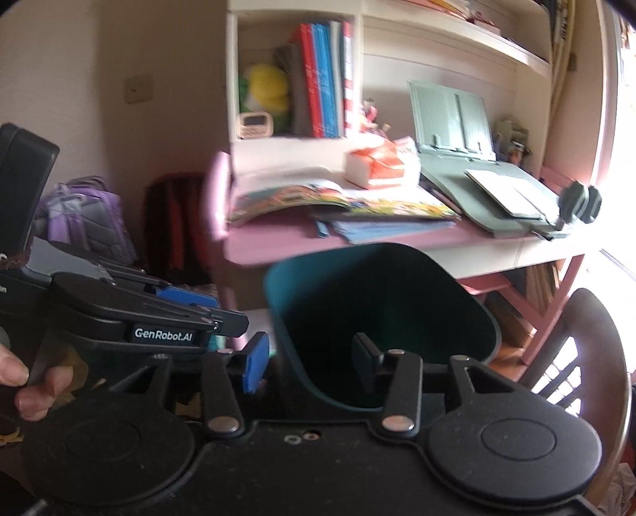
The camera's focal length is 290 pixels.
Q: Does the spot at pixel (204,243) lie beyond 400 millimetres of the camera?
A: yes
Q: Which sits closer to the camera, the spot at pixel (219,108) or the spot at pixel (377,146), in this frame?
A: the spot at pixel (377,146)
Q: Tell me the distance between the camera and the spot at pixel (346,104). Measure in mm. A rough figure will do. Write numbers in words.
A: six hundred fifteen millimetres
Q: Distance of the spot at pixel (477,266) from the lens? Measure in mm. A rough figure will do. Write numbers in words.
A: four hundred ninety-four millimetres
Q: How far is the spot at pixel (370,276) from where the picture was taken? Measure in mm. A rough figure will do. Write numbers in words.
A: four hundred twenty-three millimetres
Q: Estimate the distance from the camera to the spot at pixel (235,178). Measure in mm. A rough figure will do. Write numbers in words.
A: six hundred fifty-five millimetres
